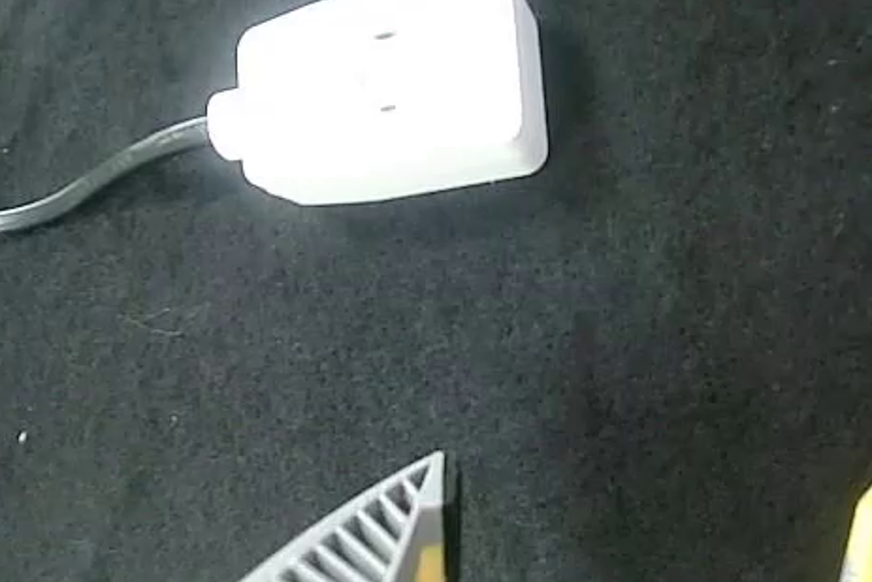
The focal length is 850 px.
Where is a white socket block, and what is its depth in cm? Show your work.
Pixel: (387, 85)
Endpoints: (208, 126), (541, 59)
Apparent span = sqrt((541 - 208)^2 + (126 - 59)^2) = 340 px
Physical span: about 5.1 cm
Distance from the camera = focal length * physical span / apparent span = 850 * 5.1 / 340 = 12.8 cm
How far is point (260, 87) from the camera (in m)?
0.124
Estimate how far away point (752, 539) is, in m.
0.114
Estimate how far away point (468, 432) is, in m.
0.128
